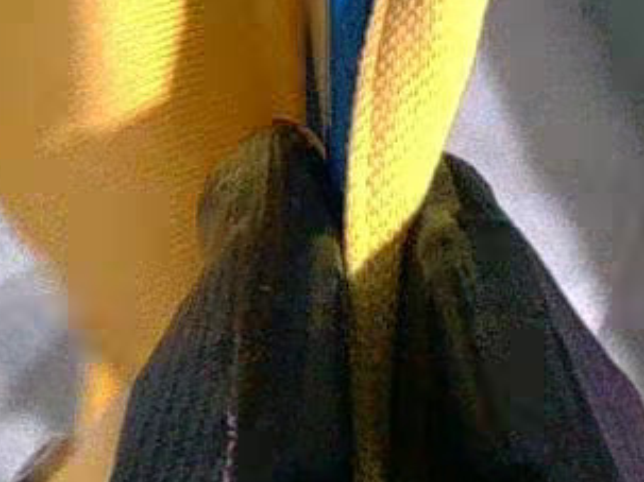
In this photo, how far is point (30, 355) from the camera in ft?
2.503

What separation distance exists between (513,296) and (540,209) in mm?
836

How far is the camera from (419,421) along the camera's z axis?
70mm

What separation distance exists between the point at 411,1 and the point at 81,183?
0.058 metres

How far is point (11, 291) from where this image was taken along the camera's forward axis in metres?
0.780

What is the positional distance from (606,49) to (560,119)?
0.085 meters

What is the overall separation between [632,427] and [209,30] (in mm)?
64

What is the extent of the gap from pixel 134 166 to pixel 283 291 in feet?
0.156

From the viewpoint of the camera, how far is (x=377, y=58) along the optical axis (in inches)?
2.75

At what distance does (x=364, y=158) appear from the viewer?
2.84 inches

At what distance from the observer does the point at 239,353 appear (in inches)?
2.47

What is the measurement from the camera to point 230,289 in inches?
2.61

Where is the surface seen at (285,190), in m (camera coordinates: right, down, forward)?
(-0.003, -0.004, 0.074)

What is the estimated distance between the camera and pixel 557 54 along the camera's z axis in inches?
36.65

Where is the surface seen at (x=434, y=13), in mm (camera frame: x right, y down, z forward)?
(9, -18, 68)

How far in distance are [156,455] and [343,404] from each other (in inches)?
0.56

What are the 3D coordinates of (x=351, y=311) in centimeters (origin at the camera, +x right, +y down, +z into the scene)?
(0.2, 0.6, 7.4)

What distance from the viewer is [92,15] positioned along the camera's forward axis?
102mm
